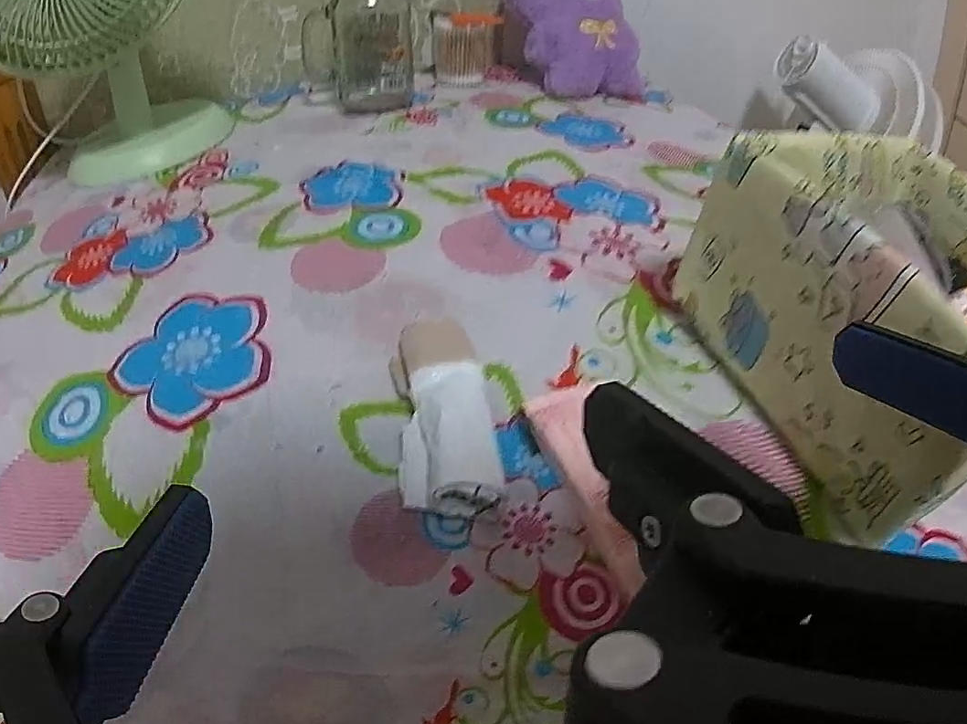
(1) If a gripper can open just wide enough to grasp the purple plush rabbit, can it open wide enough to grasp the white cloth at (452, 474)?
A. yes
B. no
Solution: A
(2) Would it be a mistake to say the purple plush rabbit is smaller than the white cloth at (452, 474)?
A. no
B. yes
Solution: B
